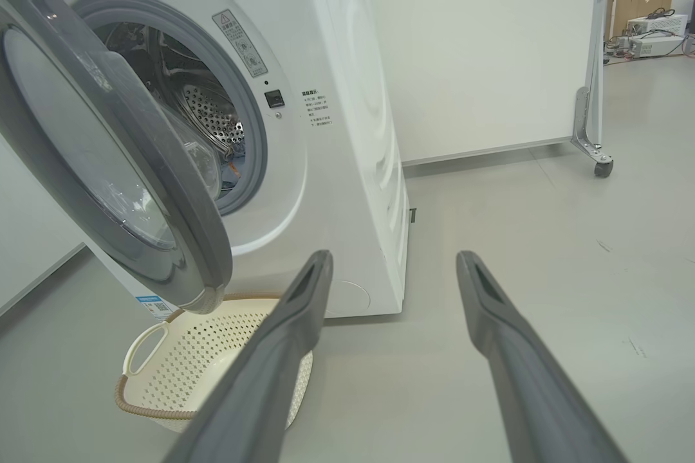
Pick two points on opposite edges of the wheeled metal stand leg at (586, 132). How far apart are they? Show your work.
True size ≈ 25.3 cm
Endpoints: (576, 101), (601, 177)
Size in the image = √((601 − 576)² + (177 − 101)²) = 80 px
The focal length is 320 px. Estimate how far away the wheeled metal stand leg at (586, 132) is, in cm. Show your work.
Distance = focal length × true size / size in the image = 320 × 25.3 / 80 = 101.2 cm
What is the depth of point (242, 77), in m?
0.414
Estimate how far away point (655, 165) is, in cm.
93.6
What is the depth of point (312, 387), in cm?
59.6
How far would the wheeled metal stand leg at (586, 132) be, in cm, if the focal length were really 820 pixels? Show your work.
Distance = focal length × true size / size in the image = 820 × 25.3 / 80 = 259.3 cm
